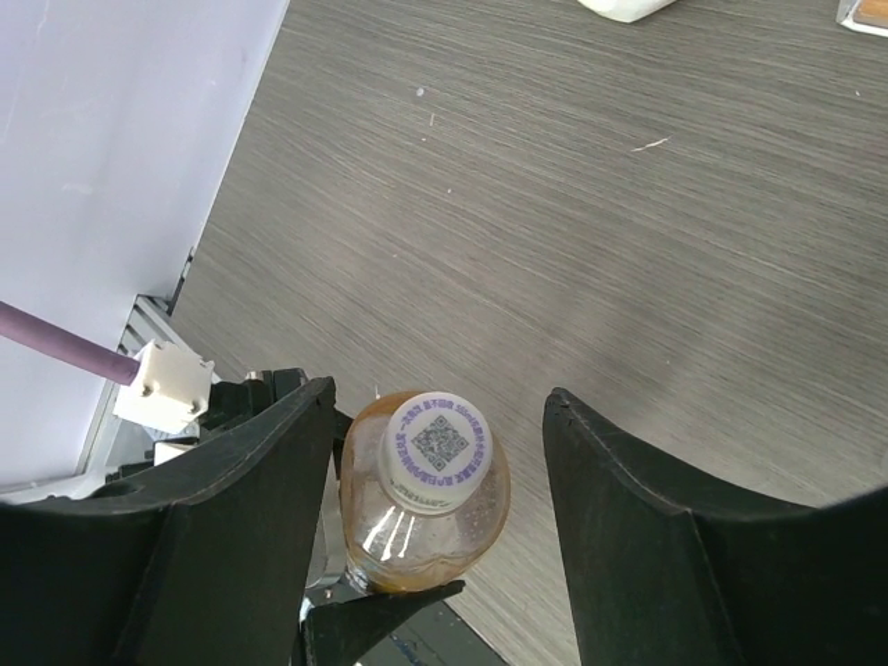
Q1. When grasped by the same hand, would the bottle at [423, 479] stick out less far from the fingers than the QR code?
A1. no

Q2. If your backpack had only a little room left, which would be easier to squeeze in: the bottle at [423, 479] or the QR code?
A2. the QR code

